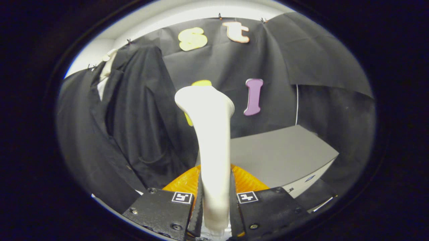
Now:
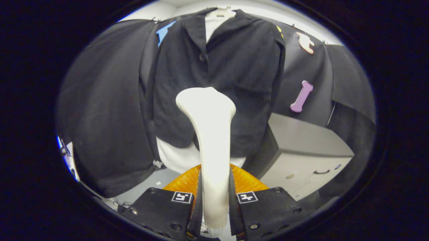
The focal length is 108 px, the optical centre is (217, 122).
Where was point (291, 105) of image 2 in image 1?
[244, 110]
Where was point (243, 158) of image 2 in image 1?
hidden
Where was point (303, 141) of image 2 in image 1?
hidden
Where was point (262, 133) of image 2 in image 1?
hidden
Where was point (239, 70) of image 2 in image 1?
[130, 146]
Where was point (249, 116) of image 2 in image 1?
[161, 177]
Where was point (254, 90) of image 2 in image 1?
[148, 160]
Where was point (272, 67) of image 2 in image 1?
[151, 128]
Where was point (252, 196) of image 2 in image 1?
on the gripper
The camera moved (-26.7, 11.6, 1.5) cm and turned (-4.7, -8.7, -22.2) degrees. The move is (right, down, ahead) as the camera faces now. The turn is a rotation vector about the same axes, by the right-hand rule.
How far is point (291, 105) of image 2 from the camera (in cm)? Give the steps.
Same point in image 1: (244, 110)
Lens distortion: too large to triangulate
Depth by eye ≈ 69.5 cm
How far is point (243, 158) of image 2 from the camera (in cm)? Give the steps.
Same point in image 1: hidden, so can't triangulate
Depth by eye ≈ 32.7 cm
